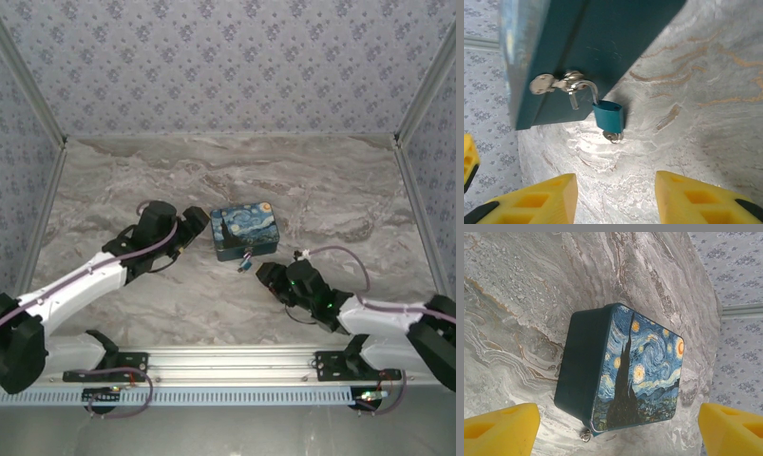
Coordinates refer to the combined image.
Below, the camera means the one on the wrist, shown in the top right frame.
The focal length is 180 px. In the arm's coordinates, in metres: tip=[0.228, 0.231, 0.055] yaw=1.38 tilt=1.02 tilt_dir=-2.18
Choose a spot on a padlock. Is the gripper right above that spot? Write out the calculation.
Padlock: pixel (608, 116)
Going straight down, the gripper lands at: (673, 162)
Gap right in the picture ≈ -0.045 m
Gap up in the picture ≈ 0.028 m
Picture right, in the arm's axes = (cos(yaw), sin(yaw)) = (cos(1.38), sin(1.38)) = (0.190, 0.982)
Picture up, in the arm's axes = (-sin(yaw), cos(yaw)) = (-0.982, 0.190)
Move = gap right × picture right + gap up × picture up = -0.045 × (0.190, 0.982) + 0.028 × (-0.982, 0.190) = (-0.036, -0.039) m
New position = tip + move = (0.228, 0.231) + (-0.036, -0.039) = (0.192, 0.192) m
Length of the move = √((-0.036)² + (-0.039)²) = 0.053 m
Lined up (within 0.02 m)? 0.053 ≥ 0.02, so no
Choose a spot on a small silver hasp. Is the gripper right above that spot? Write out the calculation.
Small silver hasp: pixel (543, 84)
Going straight down, the gripper lands at: (673, 162)
Gap right in the picture ≈ -0.052 m
Gap up in the picture ≈ 0.052 m
Picture right, in the arm's axes = (cos(yaw), sin(yaw)) = (cos(1.38), sin(1.38)) = (0.190, 0.982)
Picture up, in the arm's axes = (-sin(yaw), cos(yaw)) = (-0.982, 0.190)
Move = gap right × picture right + gap up × picture up = -0.052 × (0.190, 0.982) + 0.052 × (-0.982, 0.190) = (-0.061, -0.041) m
New position = tip + move = (0.228, 0.231) + (-0.061, -0.041) = (0.167, 0.190) m
Length of the move = √((-0.061)² + (-0.041)²) = 0.073 m
Lined up (within 0.02 m)? 0.073 ≥ 0.02, so no
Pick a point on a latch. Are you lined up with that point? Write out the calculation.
Latch: pixel (555, 84)
Going straight down, the gripper lands at: (673, 162)
Gap right in the picture ≈ -0.052 m
Gap up in the picture ≈ 0.053 m
Picture right, in the arm's axes = (cos(yaw), sin(yaw)) = (cos(1.38), sin(1.38)) = (0.190, 0.982)
Picture up, in the arm's axes = (-sin(yaw), cos(yaw)) = (-0.982, 0.190)
Move = gap right × picture right + gap up × picture up = -0.052 × (0.190, 0.982) + 0.053 × (-0.982, 0.190) = (-0.062, -0.041) m
New position = tip + move = (0.228, 0.231) + (-0.062, -0.041) = (0.166, 0.190) m
Length of the move = √((-0.062)² + (-0.041)²) = 0.074 m
Lined up (within 0.02 m)? 0.074 ≥ 0.02, so no
